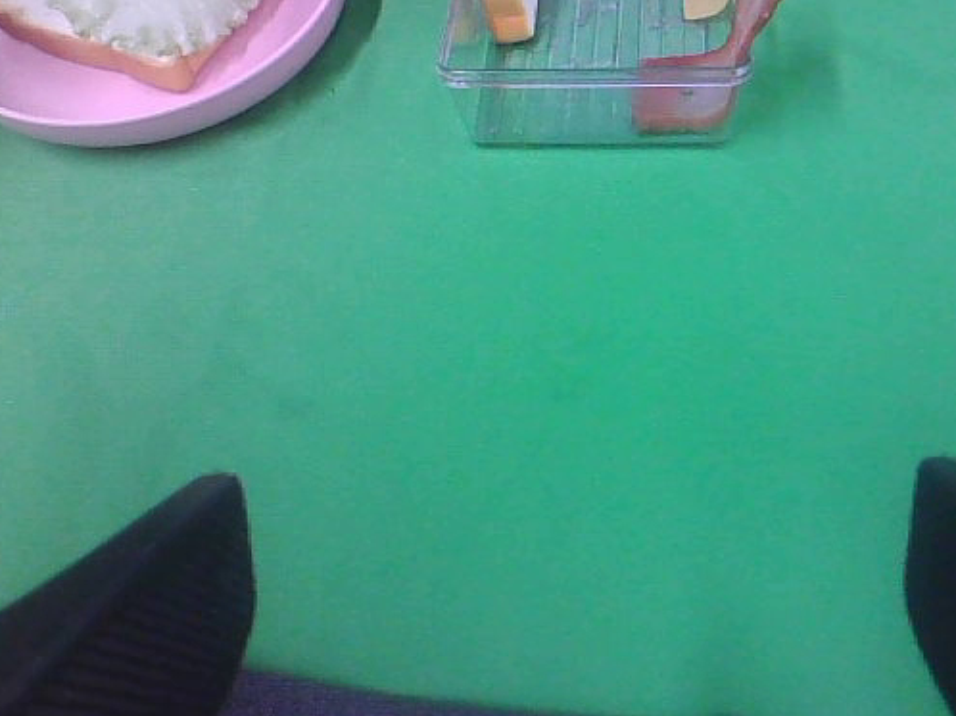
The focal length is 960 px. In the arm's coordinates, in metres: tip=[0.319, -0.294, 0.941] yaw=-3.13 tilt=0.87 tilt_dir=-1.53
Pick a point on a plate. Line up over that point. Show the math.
Plate: at (52, 98)
Spot straight below the gripper: (581, 704)
Offset right in the picture ≈ -0.251 m
Offset up in the picture ≈ 0.275 m
Picture right, in the arm's axes = (cos(yaw), sin(yaw)) = (cos(-3.13), sin(-3.13)) = (-1.000, -0.012)
Picture up, in the arm's axes = (-sin(yaw), cos(yaw)) = (0.012, -1.000)
Move = offset right * picture right + offset up * picture up = -0.251 * (-1.000, -0.012) + 0.275 * (0.012, -1.000) = (0.254, -0.272) m
Goal = tip + move = (0.319, -0.294) + (0.254, -0.272) = (0.573, -0.566) m
Length of the move = sqrt(0.254^2 + (-0.272)^2) = 0.372 m
Lined up already (within 0.02 m)? 0.372 >= 0.02, so no
